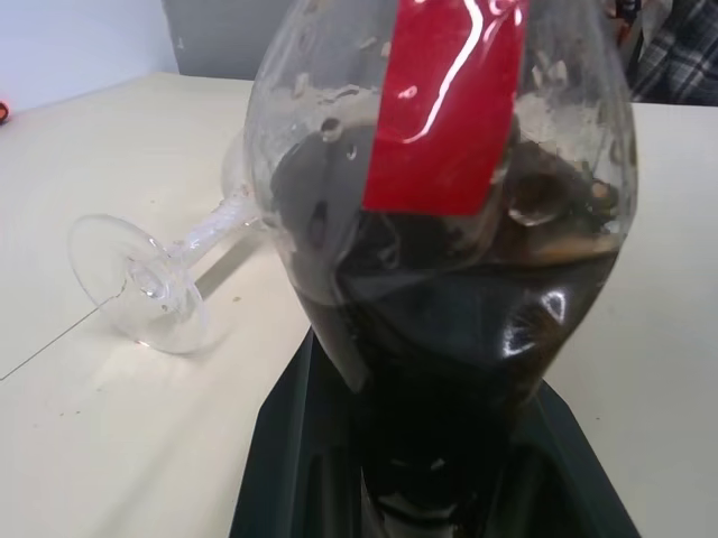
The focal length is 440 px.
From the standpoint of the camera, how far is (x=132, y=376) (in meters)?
0.19

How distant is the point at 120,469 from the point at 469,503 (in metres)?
0.14

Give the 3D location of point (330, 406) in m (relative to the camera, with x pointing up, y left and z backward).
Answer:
(-0.019, 0.004, -0.063)

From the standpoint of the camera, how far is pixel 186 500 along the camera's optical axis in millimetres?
145

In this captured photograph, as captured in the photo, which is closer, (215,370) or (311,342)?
(311,342)

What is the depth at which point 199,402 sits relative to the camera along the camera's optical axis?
0.578ft

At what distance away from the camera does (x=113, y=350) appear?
0.20 m

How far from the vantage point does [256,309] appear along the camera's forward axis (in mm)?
219

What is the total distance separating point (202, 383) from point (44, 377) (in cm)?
7.3

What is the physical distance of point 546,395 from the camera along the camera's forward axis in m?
0.07

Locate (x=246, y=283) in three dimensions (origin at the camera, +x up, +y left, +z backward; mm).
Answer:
(-6, 60, -236)

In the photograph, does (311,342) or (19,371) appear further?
(19,371)

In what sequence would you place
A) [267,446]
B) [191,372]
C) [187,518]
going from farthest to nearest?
[191,372] > [187,518] > [267,446]

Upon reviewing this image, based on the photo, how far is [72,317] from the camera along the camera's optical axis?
0.22 m

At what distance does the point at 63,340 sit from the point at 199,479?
0.11m

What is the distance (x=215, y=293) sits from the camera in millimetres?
230

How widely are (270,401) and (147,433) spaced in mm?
128

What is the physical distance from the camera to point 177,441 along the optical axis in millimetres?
163

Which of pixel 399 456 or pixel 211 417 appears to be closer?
pixel 399 456

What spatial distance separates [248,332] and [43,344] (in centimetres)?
9.9

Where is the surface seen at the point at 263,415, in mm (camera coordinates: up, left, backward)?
(-21, 14, -64)

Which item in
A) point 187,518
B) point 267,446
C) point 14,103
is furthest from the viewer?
point 14,103

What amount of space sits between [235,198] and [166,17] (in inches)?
26.00
